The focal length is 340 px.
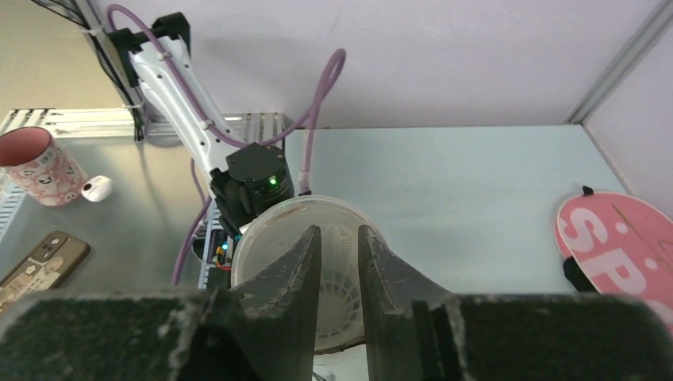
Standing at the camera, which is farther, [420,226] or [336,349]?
[420,226]

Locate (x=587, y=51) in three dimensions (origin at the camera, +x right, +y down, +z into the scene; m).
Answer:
(0.514, -0.288, 0.700)

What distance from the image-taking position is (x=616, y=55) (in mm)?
712

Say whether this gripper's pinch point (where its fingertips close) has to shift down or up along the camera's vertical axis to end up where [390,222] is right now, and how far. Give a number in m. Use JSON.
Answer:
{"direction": "down", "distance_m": 0.041}

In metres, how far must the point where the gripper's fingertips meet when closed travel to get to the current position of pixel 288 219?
0.029

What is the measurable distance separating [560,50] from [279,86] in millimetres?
582

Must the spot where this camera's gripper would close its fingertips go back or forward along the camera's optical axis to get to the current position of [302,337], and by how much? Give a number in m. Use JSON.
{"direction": "back", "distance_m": 0.052}

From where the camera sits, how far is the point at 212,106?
1.380 feet

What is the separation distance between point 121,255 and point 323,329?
546 mm

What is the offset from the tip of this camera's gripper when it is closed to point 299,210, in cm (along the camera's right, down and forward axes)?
(-1.8, -0.8, 1.5)

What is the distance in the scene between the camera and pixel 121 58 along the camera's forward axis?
40.6 centimetres

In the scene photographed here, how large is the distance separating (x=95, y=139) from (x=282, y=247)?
0.741 m

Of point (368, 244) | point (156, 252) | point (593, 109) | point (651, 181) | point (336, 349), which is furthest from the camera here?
point (593, 109)

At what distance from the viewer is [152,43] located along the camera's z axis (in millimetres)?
402

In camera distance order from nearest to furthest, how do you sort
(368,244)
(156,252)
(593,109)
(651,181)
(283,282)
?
(283,282) < (368,244) < (156,252) < (651,181) < (593,109)

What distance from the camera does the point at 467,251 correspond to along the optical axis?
1.997 feet

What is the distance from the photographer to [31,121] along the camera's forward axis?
28.74 inches

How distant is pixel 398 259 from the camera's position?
0.332 ft

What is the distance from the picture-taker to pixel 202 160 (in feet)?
1.344

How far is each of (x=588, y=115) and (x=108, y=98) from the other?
3.877 feet

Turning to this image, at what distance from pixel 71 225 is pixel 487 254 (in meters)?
0.737

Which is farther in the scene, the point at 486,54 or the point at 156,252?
the point at 486,54

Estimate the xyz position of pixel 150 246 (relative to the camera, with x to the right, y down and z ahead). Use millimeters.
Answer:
(-322, 95, 579)

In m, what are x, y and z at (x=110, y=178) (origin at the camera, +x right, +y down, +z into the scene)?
(-0.443, -0.025, 0.656)

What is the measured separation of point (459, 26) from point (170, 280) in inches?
26.72

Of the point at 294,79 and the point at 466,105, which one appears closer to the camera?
the point at 294,79

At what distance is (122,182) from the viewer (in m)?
0.651
